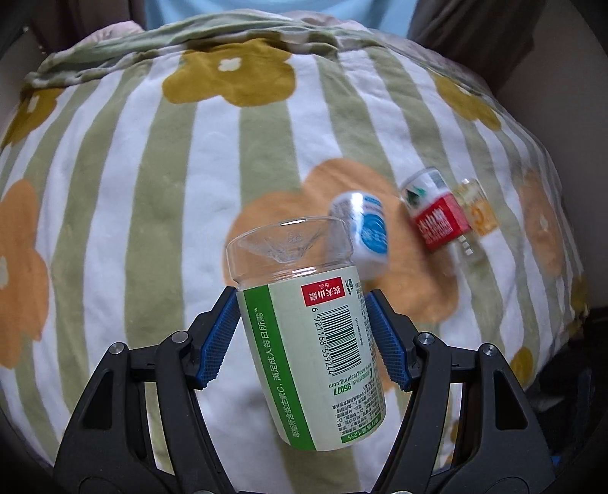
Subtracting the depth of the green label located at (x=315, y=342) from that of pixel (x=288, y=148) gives 215 mm.
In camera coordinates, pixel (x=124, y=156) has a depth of 240 mm.
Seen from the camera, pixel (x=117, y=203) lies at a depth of 221 mm.
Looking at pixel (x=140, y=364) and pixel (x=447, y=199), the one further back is pixel (x=447, y=199).
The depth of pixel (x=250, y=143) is 285 mm.
